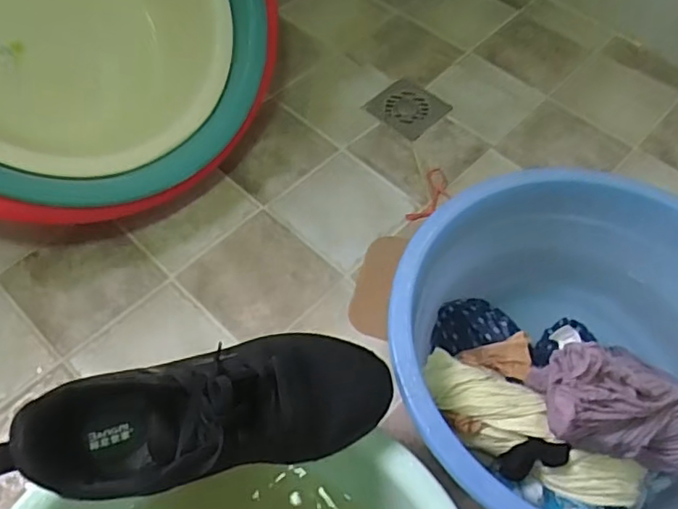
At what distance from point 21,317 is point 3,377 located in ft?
0.24

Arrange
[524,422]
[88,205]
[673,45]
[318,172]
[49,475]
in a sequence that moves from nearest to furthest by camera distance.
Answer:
[49,475] → [524,422] → [88,205] → [318,172] → [673,45]

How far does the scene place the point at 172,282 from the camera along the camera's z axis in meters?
0.71

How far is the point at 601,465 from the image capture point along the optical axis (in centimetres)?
50.3

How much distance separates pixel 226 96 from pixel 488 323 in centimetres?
44.1

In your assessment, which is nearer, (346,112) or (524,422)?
(524,422)

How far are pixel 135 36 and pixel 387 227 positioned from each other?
452 mm

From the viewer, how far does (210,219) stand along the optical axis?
2.505 feet

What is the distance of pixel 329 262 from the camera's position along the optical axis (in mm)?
731

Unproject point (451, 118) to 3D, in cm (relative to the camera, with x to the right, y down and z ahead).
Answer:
(17.1, -20.6, 88.5)

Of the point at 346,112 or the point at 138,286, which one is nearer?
the point at 138,286

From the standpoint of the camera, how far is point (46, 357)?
0.66m

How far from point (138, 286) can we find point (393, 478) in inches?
15.59

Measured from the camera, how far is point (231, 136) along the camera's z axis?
755mm

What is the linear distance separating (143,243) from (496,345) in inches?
17.74

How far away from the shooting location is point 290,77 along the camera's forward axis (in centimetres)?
91.4

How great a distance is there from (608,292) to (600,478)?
0.22 metres

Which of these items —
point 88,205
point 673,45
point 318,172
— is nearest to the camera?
point 88,205

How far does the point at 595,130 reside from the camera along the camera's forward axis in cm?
86.5

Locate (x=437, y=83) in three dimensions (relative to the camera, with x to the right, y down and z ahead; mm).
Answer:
(157, -271, 924)

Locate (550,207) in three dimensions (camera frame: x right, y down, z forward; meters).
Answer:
(0.228, -0.051, 0.628)

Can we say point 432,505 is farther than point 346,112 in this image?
No

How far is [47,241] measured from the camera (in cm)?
74.0
